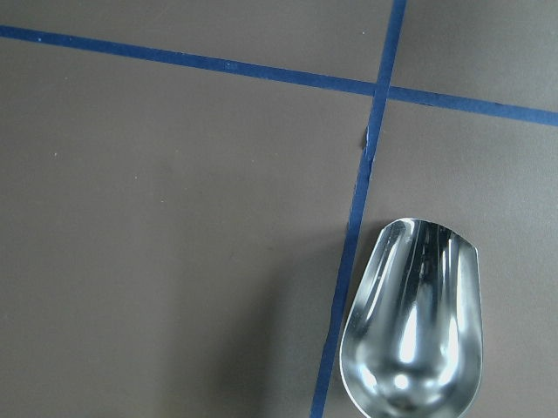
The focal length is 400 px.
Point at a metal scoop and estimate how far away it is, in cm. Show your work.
Position in the image: (411, 354)
Opposite edges: (348, 318), (480, 318)
Span in pixels = 480 − 348 = 132 px
True span ≈ 9.5 cm
Distance = focal length × true span ÷ span in pixels = 400 × 9.5 ÷ 132 = 28.8 cm
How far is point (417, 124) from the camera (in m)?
0.310
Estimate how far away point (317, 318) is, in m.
0.323
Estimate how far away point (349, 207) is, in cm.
31.8
